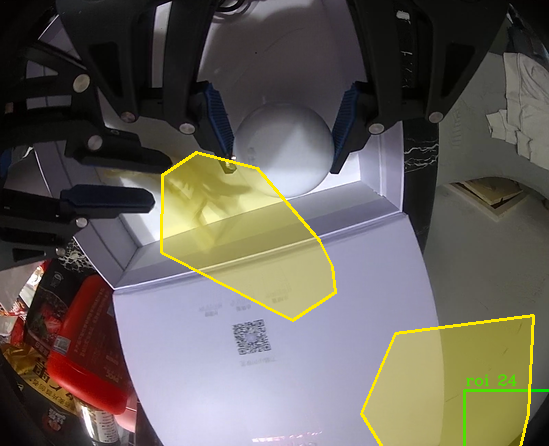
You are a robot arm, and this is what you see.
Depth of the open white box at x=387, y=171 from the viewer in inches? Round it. Looks like 5 inches.
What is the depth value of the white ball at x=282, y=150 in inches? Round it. It's roughly 3 inches from the lens.
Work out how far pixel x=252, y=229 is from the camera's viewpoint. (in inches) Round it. Around 6 inches.
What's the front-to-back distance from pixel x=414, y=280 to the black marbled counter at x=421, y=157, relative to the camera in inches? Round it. Roughly 2 inches.
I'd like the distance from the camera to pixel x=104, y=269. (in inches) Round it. Estimated at 5 inches.
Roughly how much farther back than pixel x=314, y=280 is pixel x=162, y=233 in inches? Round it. About 2 inches.
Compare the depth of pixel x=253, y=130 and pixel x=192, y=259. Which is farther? Pixel x=192, y=259 is the more distant one.
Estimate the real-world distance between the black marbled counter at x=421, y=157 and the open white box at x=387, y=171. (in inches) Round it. That's roughly 3 inches.
